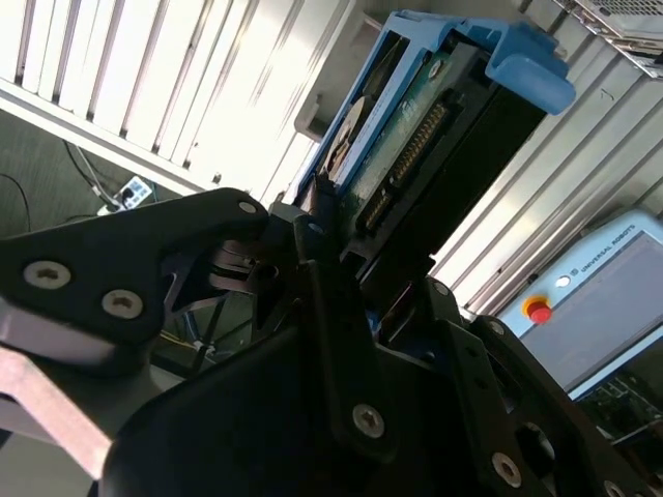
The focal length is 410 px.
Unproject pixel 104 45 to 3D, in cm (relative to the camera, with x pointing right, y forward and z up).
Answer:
(-24.3, 43.8, 21.7)

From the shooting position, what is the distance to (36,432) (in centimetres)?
7.2

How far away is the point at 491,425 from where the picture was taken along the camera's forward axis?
0.252ft

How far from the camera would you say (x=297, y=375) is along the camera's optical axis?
0.246 ft

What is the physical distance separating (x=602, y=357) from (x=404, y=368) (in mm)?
673

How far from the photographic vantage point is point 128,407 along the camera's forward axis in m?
0.06

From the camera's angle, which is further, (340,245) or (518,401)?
(340,245)

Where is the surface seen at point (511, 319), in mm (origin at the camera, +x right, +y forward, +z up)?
(253, 571, -102)

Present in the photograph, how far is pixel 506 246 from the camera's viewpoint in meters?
0.56

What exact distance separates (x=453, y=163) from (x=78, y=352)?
0.09 metres

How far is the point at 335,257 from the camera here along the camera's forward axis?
0.11m

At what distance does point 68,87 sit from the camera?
1.513 ft

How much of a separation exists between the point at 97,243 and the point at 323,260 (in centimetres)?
5.0

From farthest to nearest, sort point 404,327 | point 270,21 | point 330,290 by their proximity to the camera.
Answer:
point 270,21 → point 404,327 → point 330,290

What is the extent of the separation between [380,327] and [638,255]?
0.54m

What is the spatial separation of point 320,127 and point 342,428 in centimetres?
43.5

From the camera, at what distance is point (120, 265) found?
75mm

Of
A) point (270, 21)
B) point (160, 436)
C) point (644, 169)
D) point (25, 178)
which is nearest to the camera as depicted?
point (160, 436)

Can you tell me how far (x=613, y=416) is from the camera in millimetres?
1858

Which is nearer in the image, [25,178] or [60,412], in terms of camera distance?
[60,412]

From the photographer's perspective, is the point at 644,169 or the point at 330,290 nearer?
the point at 330,290

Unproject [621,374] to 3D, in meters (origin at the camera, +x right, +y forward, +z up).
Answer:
(1.221, 1.701, -0.535)

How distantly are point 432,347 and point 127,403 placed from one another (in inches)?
2.76
